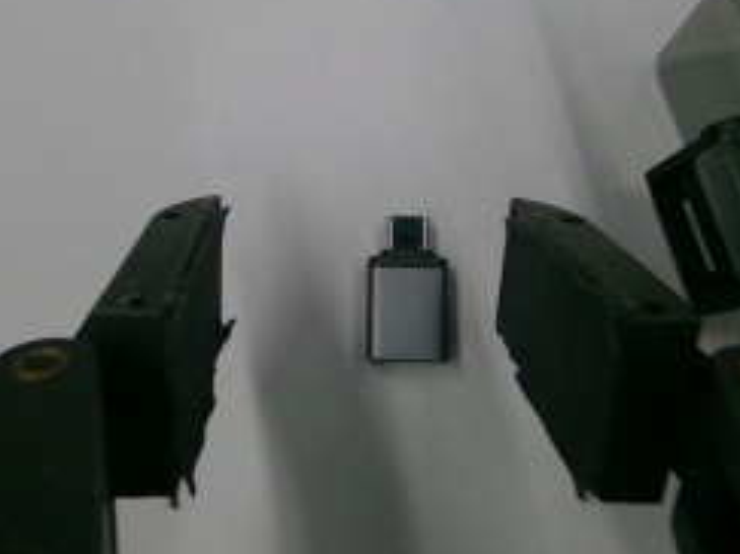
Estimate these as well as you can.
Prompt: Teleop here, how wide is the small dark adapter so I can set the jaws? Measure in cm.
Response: 1.3

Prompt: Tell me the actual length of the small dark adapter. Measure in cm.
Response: 2.6

